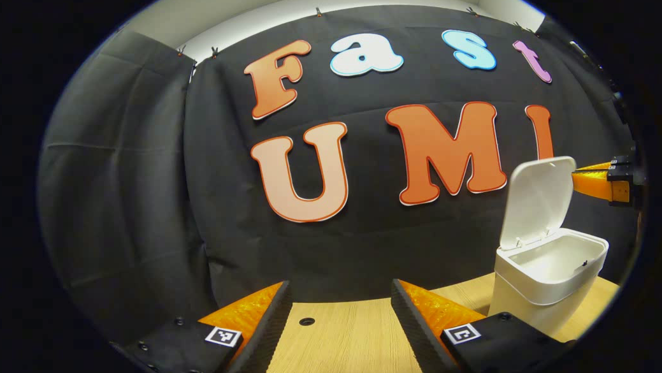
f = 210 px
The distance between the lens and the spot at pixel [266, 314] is 9 centimetres.
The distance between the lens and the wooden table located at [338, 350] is 33 centimetres.
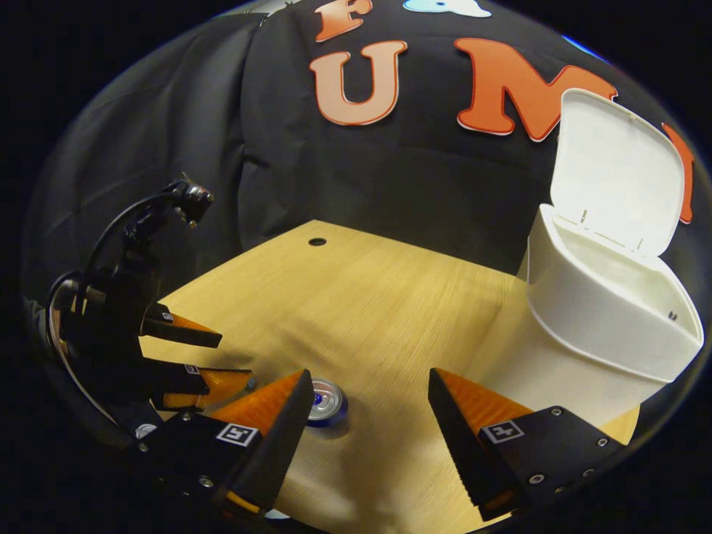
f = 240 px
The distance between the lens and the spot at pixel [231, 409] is 9 centimetres.
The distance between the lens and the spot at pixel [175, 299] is 44 centimetres.
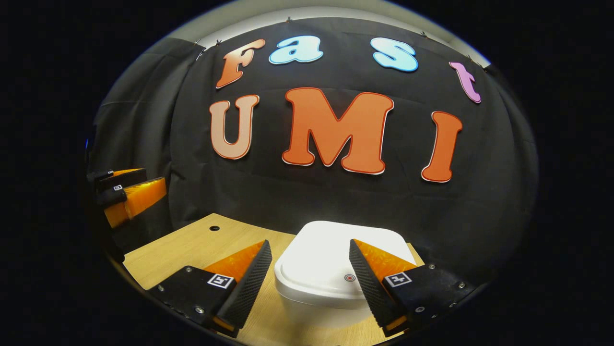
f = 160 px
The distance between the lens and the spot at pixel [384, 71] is 34 centimetres.
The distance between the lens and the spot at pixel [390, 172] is 46 centimetres.
